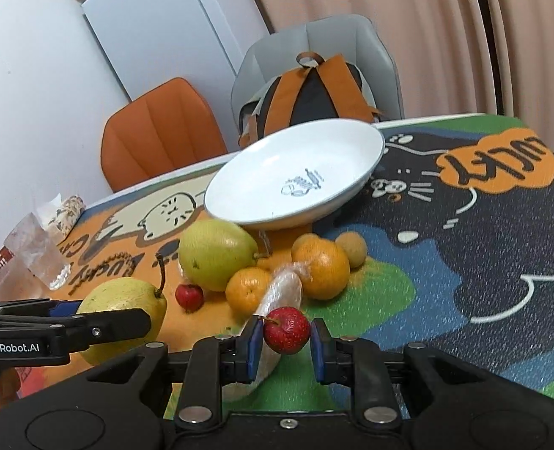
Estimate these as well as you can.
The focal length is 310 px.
Need depth of the spot at (x=165, y=229) from the camera. Use cm. Format: JSON
=> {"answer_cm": 42.9}
what depth is the spot at (x=131, y=194) at
Use cm. Format: JSON
=> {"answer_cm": 63.1}
quick q: the spot at (x=101, y=102) farther from cam than the spot at (x=434, y=426)? Format: JSON
=> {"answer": true}
The spot at (x=472, y=176) and the spot at (x=43, y=108): which is further from the camera? Format: JSON
=> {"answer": "spot at (x=43, y=108)"}
Depth to the spot at (x=251, y=122), please. Use cm. Format: JSON
=> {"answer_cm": 76.1}
